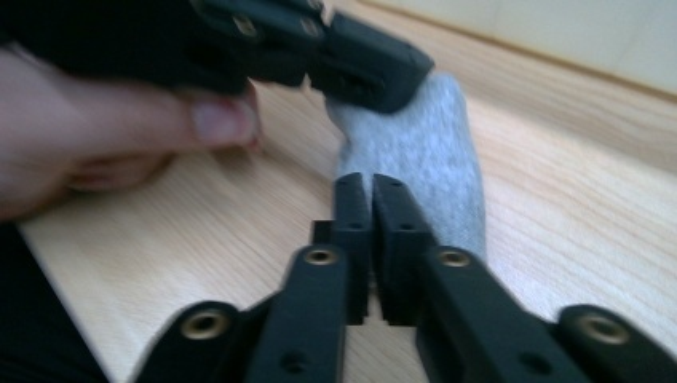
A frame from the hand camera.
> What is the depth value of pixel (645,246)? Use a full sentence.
In this image, the depth of pixel (645,246) is roughly 11.5 cm.
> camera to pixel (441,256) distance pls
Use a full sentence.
The distance between the lens and pixel (441,256) is 6.9 cm.
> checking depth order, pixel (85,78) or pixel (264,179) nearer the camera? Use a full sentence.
Between pixel (85,78) and pixel (264,179), the lens is nearest to pixel (85,78).
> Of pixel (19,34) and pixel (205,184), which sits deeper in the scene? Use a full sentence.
As for pixel (19,34) and pixel (205,184), the farther away is pixel (205,184).
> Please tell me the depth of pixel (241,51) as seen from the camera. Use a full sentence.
The picture puts pixel (241,51) at a depth of 9.1 cm.
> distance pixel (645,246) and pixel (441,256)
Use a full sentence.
In the real scene, pixel (645,246) and pixel (441,256) are separated by 9.4 cm, point to point.
